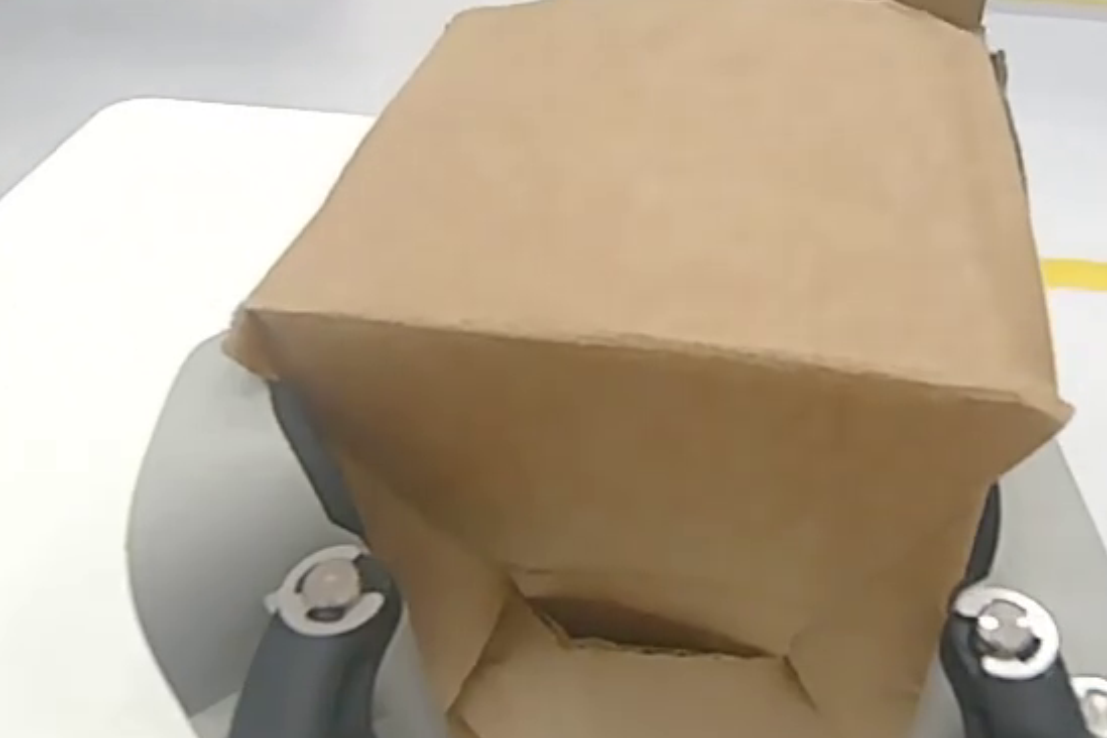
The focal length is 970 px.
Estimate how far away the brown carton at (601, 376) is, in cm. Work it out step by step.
Physical size ≈ 7.6 cm
Edges: (237, 324), (1043, 440)
Apparent size = √((1043 − 237)² + (440 − 324)²) = 814 px
Distance from the camera = focal length × physical size / apparent size = 970 × 7.6 / 814 = 9.1 cm
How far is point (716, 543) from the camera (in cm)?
9.9
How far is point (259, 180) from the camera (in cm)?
61.8
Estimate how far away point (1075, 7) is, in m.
2.916
